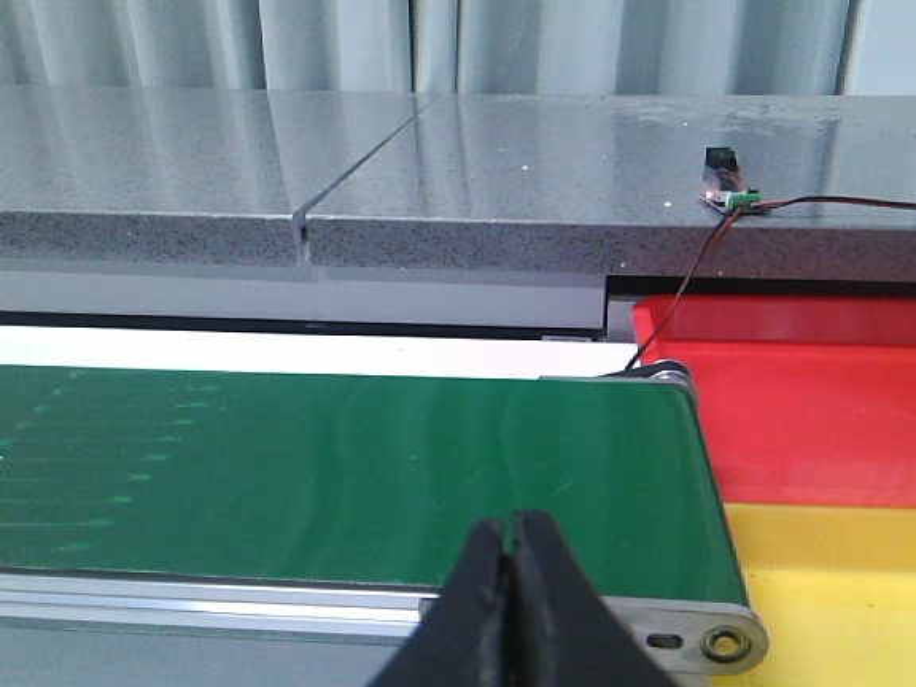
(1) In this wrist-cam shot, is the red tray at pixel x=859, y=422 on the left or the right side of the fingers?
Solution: right
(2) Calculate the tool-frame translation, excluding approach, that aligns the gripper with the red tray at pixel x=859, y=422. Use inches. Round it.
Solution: right: 8; down: 5
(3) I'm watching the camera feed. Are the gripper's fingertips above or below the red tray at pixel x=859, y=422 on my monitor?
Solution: below
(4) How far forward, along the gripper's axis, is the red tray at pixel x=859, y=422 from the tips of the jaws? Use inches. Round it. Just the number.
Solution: 14
